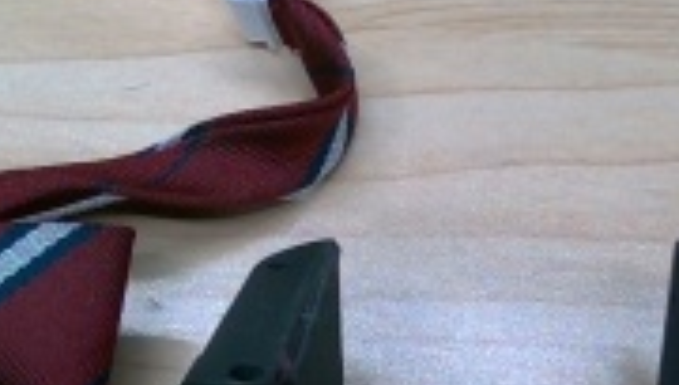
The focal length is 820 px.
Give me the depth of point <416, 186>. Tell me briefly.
Looking through the camera, point <416, 186> is about 5.1in away.

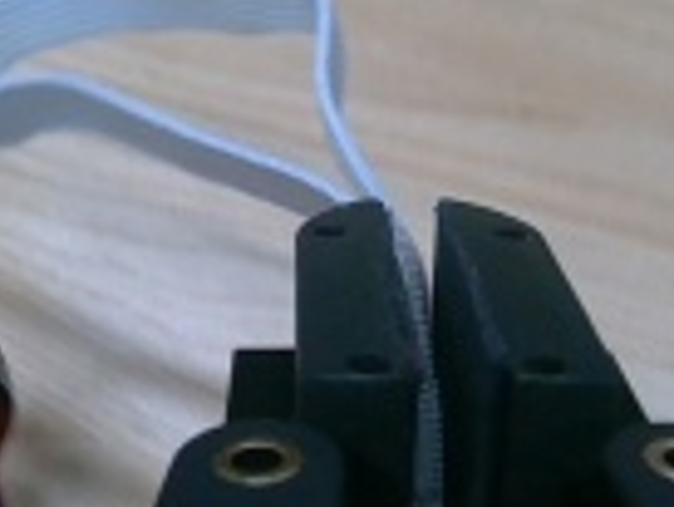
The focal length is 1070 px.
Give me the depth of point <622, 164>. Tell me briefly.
Looking through the camera, point <622, 164> is about 8.0in away.

